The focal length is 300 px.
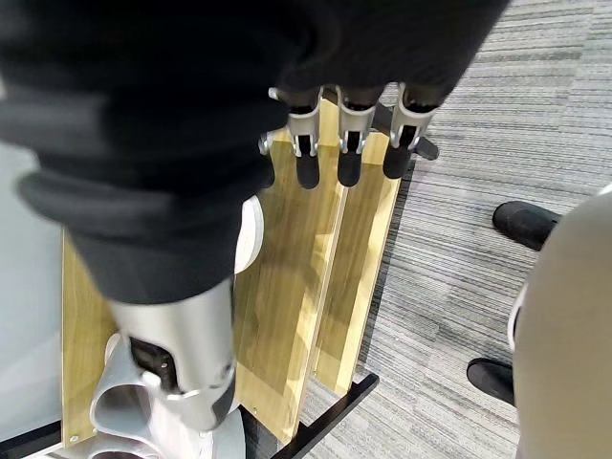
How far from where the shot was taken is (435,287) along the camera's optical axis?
2.020ft

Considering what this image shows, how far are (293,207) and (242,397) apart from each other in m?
0.361

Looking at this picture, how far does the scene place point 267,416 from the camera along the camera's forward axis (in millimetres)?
518

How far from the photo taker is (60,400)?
1.373ft

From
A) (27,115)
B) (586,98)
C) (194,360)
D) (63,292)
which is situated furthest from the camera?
(586,98)

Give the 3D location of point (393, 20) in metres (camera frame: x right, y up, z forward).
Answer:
(0.016, 0.036, 0.048)

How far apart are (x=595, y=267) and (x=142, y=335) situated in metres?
0.163

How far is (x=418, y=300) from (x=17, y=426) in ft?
2.253

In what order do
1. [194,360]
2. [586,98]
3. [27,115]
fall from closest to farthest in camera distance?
[27,115] → [194,360] → [586,98]

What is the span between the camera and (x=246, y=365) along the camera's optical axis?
0.545 meters

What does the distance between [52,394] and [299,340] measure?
1.144 feet

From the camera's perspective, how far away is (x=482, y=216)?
1.831 feet

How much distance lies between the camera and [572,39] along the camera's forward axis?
0.463 metres

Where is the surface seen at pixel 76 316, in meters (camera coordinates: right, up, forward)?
(-0.270, -0.089, 0.380)

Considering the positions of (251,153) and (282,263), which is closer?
(251,153)

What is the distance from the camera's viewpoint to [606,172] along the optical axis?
0.451m

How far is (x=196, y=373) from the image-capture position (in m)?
0.062

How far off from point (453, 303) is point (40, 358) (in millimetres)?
676

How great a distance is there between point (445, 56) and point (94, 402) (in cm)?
45.7

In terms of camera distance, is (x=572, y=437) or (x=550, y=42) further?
(x=550, y=42)

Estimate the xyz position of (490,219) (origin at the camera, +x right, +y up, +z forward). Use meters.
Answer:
(0.363, 0.047, 0.551)

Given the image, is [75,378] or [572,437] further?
[75,378]

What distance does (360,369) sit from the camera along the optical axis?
732 millimetres
